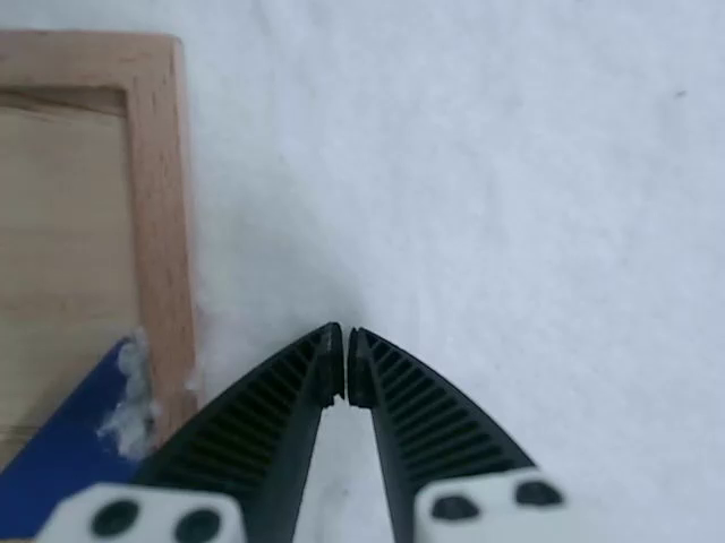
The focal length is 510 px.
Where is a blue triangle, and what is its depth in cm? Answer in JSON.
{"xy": [68, 451], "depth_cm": 11.1}
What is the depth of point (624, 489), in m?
0.149
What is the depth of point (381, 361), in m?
0.109
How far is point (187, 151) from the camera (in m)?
0.098
